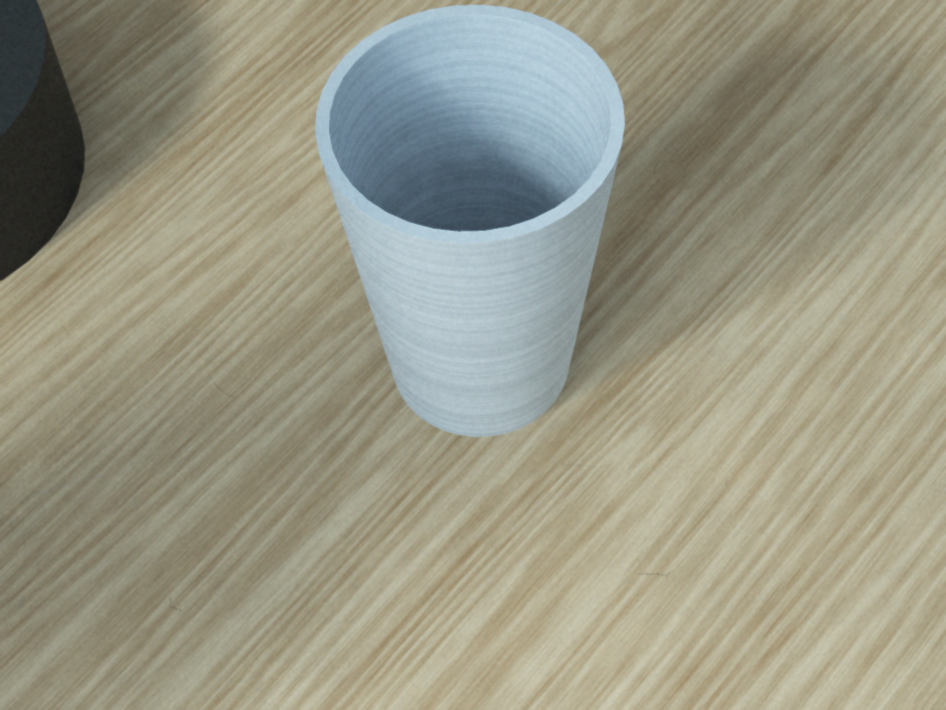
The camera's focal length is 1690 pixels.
Question: How far are the cup at (x=467, y=163) and the surface at (x=50, y=681) from each other, in centimeters?
Answer: About 16.4 cm apart.

Question: How far apart, point to point, are the surface at (x=406, y=19) and the surface at (x=500, y=50), in centimeters?
Answer: The distance is about 2.4 cm.

Question: Give me the direct distance from the surface at (x=176, y=425) to the surface at (x=480, y=411). In centimeters, please.
Answer: Approximately 8.3 cm.

Question: what is distance of the cup at (x=467, y=163) to the camera
In centimeters, please.
Answer: The cup at (x=467, y=163) sits about 42.6 cm away.

